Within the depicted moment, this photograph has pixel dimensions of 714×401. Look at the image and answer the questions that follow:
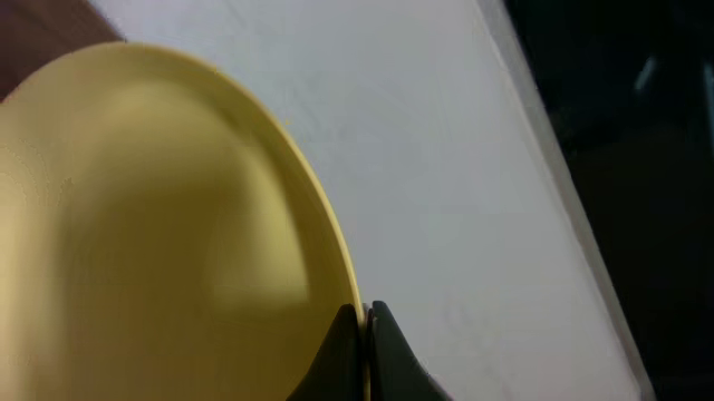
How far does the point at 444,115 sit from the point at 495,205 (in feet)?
0.51

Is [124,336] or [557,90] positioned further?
[557,90]

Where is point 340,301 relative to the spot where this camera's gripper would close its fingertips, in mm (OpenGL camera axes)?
(-4, 4, -13)

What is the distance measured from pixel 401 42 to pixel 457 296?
0.42 meters

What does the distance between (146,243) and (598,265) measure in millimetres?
620

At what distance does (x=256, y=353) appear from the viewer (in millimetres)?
119

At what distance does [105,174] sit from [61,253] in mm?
40

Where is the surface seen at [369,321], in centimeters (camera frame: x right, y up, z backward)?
(0.4, -2.8, -8.2)

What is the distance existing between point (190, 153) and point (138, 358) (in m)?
0.08

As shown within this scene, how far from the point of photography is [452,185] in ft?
1.56

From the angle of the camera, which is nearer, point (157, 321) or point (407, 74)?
point (157, 321)

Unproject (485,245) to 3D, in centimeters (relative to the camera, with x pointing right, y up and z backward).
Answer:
(19.4, -6.9, -53.1)

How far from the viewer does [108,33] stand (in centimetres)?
40.8

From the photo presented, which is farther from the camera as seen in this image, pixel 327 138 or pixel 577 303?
pixel 577 303

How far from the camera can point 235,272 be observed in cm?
12.2

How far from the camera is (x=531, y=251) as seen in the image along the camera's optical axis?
0.53 m

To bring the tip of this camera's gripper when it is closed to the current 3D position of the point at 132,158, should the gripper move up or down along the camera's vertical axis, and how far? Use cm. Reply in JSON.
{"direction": "up", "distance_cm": 5.0}

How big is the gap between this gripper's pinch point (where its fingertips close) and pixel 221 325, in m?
0.05

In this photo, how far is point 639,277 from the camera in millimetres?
575

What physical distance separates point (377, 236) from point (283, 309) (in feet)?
1.42

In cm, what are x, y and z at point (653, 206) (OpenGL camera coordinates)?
(41.8, -1.1, -50.0)

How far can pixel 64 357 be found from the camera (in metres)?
0.14

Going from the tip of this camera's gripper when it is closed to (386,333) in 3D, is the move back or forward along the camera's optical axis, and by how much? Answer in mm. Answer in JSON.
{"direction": "back", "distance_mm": 22}

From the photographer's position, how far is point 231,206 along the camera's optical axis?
0.12 meters

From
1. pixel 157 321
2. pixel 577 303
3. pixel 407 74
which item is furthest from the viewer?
pixel 577 303

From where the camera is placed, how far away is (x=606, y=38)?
0.39m

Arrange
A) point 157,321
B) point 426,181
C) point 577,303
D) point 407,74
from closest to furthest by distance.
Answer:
1. point 157,321
2. point 407,74
3. point 426,181
4. point 577,303
